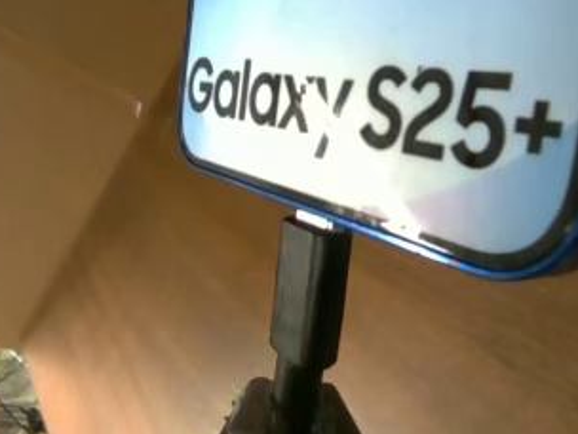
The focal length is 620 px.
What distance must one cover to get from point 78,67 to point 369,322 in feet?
1.861

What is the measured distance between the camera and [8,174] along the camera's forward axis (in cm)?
82.9

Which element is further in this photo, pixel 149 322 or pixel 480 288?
pixel 149 322

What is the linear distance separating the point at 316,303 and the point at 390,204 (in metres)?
0.024

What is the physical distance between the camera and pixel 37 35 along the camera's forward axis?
2.549 feet

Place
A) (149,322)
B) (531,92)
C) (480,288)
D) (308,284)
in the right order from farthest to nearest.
(149,322) > (480,288) > (308,284) > (531,92)

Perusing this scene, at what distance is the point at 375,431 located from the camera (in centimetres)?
41.3

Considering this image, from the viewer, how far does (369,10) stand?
64mm

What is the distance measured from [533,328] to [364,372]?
127mm

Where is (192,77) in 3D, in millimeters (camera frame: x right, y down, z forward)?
(-14, -20, 89)

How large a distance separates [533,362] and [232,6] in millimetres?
328

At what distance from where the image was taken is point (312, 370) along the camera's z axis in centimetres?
8.4

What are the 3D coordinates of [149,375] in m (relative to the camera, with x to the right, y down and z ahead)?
(-0.140, 0.159, 0.632)

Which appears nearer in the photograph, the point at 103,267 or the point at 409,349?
the point at 409,349

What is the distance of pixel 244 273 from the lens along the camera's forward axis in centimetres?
58.2

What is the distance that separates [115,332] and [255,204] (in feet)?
0.803

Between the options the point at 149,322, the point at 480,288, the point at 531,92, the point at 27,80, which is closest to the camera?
the point at 531,92

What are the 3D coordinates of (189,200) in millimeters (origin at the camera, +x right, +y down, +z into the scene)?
(-113, -19, 706)

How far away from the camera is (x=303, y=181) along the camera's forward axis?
0.072 m

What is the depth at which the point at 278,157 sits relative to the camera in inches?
2.96

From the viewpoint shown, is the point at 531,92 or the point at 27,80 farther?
the point at 27,80

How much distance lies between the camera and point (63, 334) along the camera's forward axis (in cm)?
81.2
